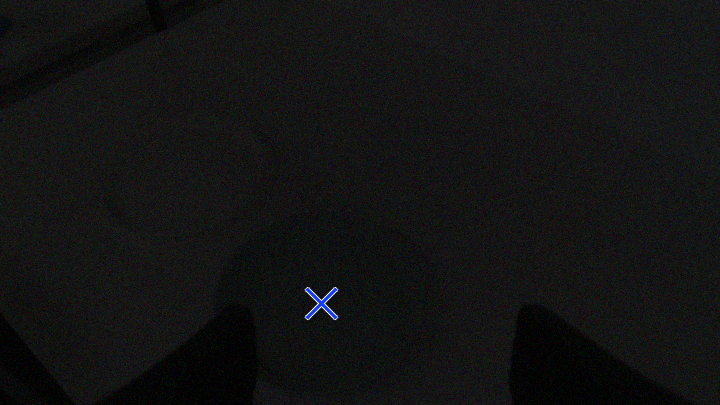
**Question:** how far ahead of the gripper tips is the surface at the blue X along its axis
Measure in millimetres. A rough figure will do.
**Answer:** Approx. 302 millimetres.

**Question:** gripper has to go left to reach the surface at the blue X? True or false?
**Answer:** True.

